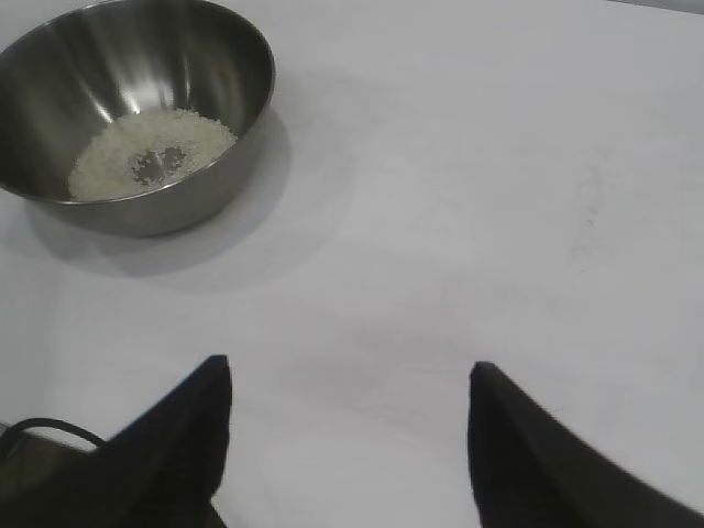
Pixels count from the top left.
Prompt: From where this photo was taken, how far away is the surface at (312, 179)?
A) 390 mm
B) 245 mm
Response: A

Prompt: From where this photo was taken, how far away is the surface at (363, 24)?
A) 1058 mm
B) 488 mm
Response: B

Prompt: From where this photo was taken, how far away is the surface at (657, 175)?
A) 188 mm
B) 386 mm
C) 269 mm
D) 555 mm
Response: B

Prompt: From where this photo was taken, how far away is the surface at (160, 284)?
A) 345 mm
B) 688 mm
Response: A

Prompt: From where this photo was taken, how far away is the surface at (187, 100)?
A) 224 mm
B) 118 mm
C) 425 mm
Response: C

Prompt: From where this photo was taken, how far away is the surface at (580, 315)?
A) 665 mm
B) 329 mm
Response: B

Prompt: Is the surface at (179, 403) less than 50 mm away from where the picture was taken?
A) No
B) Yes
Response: A

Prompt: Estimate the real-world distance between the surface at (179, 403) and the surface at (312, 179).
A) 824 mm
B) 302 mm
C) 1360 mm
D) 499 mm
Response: B

